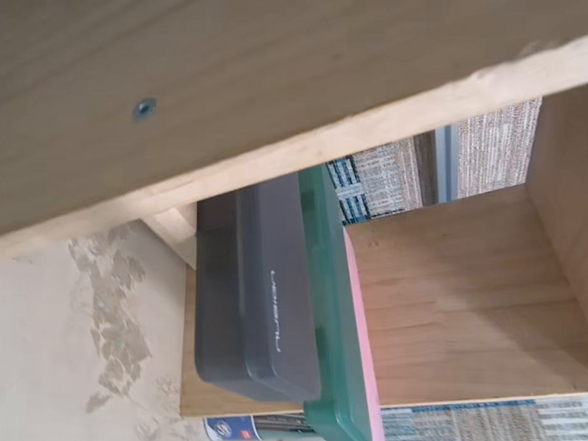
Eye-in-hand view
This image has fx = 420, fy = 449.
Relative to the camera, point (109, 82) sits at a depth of 16.9 cm.
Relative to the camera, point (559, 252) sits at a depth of 45.6 cm.
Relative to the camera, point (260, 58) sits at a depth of 14.1 cm.
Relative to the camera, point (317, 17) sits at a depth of 14.1 cm.
